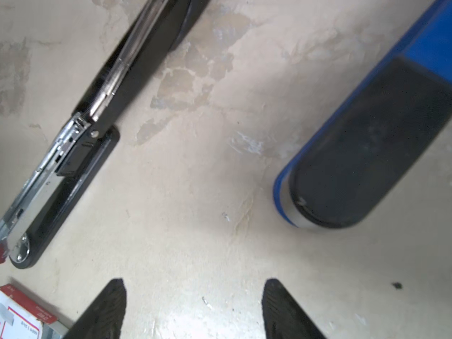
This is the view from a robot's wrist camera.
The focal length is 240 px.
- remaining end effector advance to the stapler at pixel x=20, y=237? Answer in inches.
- Around 3.7 inches.
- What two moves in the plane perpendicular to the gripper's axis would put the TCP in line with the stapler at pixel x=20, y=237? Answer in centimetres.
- Left: 14.5 centimetres / down: 6.0 centimetres.
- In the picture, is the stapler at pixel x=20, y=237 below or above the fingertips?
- Above.
